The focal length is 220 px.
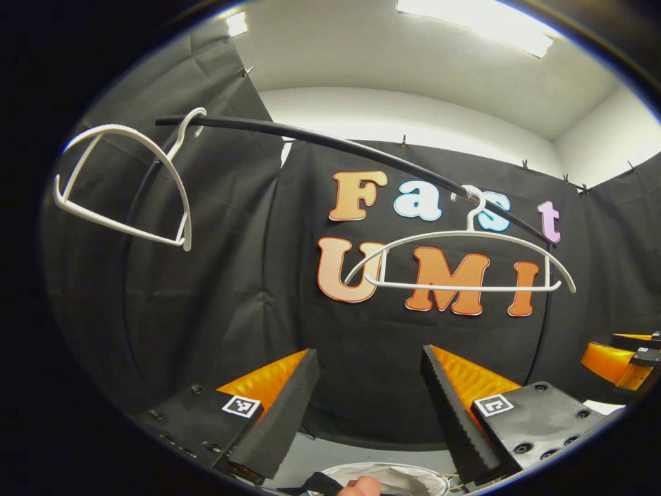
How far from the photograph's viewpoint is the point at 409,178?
970 millimetres

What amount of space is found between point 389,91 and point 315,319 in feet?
6.455

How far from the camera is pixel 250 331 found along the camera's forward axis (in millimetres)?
918

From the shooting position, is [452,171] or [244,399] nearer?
[244,399]

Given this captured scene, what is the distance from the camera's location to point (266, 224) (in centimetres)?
110.0

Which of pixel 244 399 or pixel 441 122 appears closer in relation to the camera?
pixel 244 399

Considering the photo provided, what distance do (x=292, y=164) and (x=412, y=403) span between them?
5.099ft

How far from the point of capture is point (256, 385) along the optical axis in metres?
0.098

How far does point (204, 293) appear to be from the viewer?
73.4 cm

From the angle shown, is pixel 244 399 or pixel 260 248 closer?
pixel 244 399

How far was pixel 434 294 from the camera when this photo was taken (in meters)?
0.854

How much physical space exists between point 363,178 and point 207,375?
4.128 feet

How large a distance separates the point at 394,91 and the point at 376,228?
1.486m

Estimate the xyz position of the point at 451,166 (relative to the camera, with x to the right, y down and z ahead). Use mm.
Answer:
(625, -507, 973)

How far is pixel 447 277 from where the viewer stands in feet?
2.879

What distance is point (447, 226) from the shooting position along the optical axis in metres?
0.868

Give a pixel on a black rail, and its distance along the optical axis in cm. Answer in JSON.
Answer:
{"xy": [356, 145], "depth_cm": 24.5}

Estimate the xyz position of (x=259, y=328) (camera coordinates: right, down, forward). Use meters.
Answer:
(-0.354, 0.432, 0.960)
